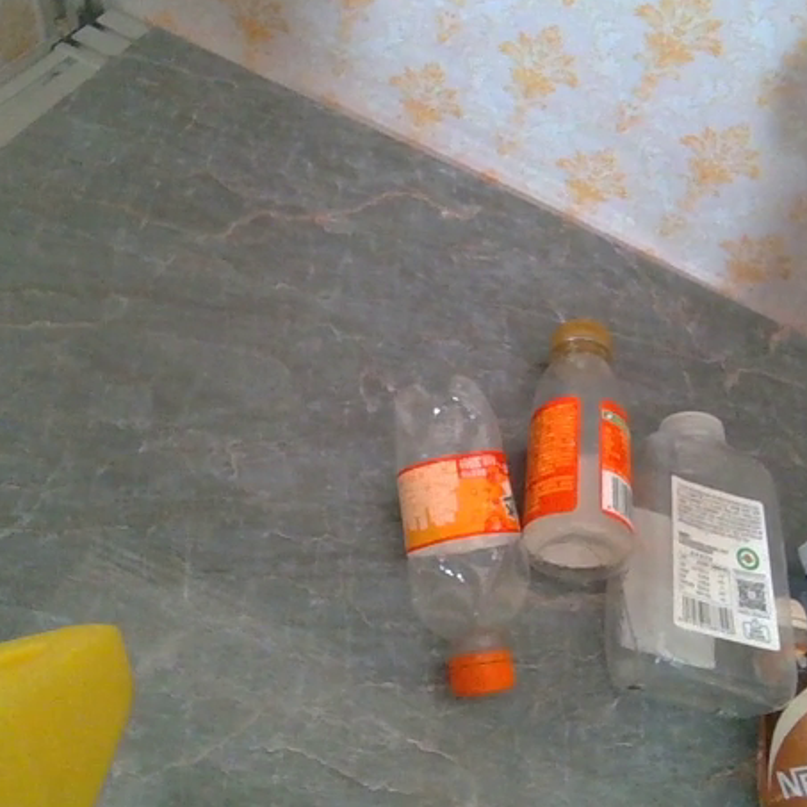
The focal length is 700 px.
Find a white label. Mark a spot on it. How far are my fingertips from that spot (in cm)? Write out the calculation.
Where the fingertips would meet: pixel (470, 644), depth ≈ 9.4 cm
White label: pixel (706, 562), depth ≈ 36.5 cm
Forward = object depth - fingertip depth = 36.5 - 9.4 = 27.1 cm
Right of the fingertips ≈ 12.7 cm
Down from the fingertips ≈ 5.8 cm
Distance = √(forward² + right² + down²) = √(27.1² + 12.7² + 5.8²) = 30.5 cm
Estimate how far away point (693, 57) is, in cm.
45.0
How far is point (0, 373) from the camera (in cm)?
35.8
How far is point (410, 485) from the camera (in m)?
0.35
